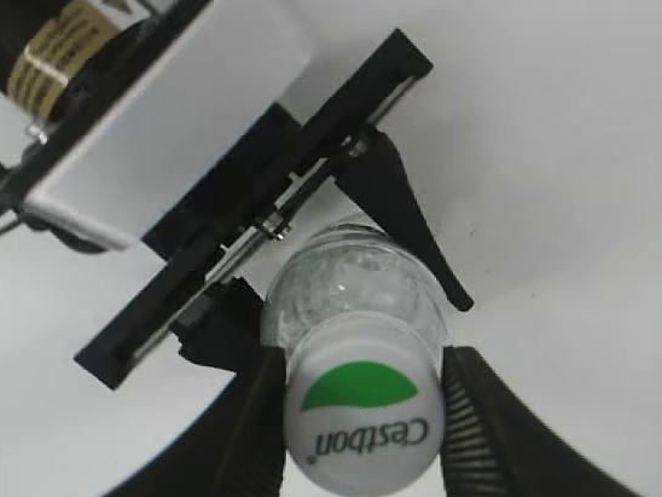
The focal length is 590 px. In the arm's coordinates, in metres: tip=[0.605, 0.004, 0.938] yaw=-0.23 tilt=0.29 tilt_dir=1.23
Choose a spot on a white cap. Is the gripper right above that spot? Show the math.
White cap: at (363, 417)
Going straight down, the gripper lands at: (365, 392)
Gap right in the image ≈ -0.001 m
Gap up in the image ≈ 0.002 m
Image right, in the arm's axes = (cos(yaw), sin(yaw)) = (cos(-0.23), sin(-0.23)) = (0.974, -0.228)
Image up, in the arm's axes = (-sin(yaw), cos(yaw)) = (0.228, 0.974)
Move = gap right × image right + gap up × image up = -0.001 × (0.974, -0.228) + 0.002 × (0.228, 0.974) = (-0.001, 0.002) m
New position = tip + move = (0.605, 0.004) + (-0.001, 0.002) = (0.604, 0.006) m
Distance to move = √((-0.001)² + 0.002²) = 0.002 m
Lined up (within 0.02 m)? 0.002 < 0.02, so yes
